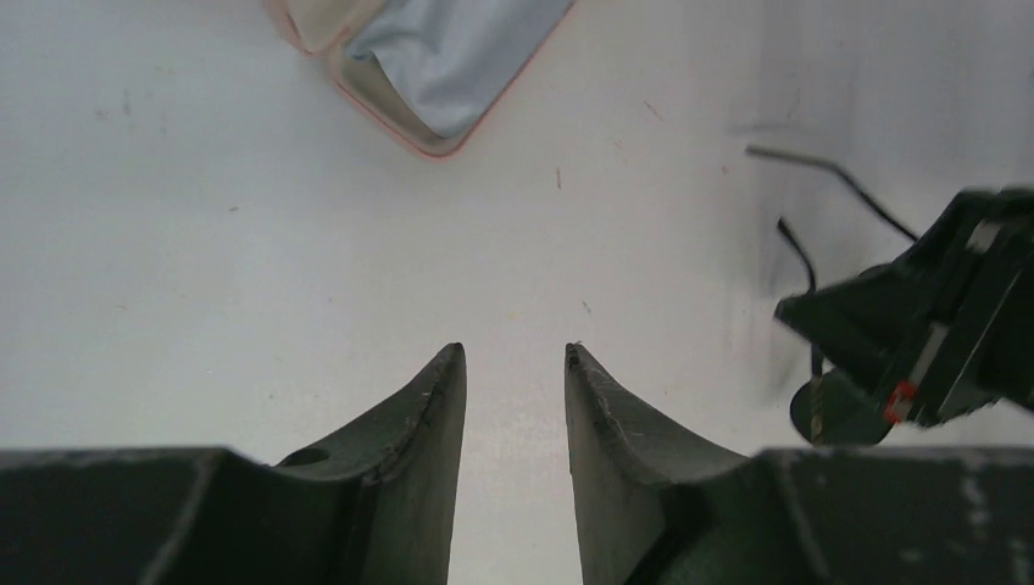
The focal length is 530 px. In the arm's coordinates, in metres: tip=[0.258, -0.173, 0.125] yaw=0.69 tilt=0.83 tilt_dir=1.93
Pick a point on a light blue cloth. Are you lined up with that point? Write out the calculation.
Light blue cloth: at (450, 45)
Spot straight below the gripper: (438, 308)
Offset right in the picture: about 0.007 m
Offset up in the picture: about 0.122 m
Picture right, in the arm's axes = (cos(yaw), sin(yaw)) = (cos(0.69), sin(0.69)) = (0.771, 0.637)
Picture up, in the arm's axes = (-sin(yaw), cos(yaw)) = (-0.637, 0.771)
Move = offset right * picture right + offset up * picture up = 0.007 * (0.771, 0.637) + 0.122 * (-0.637, 0.771) = (-0.072, 0.099) m
Target = tip + move = (0.258, -0.173) + (-0.072, 0.099) = (0.186, -0.074) m
Distance to move = sqrt((-0.072)^2 + 0.099^2) = 0.122 m
Lined up (within 0.02 m)? 0.122 >= 0.02, so no
